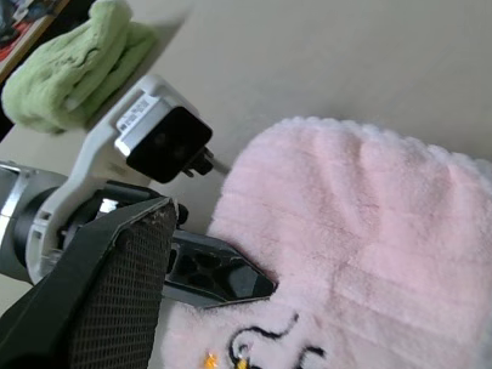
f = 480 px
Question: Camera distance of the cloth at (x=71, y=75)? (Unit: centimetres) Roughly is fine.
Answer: roughly 47 centimetres

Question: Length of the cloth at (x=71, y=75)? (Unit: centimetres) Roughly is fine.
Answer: roughly 17 centimetres

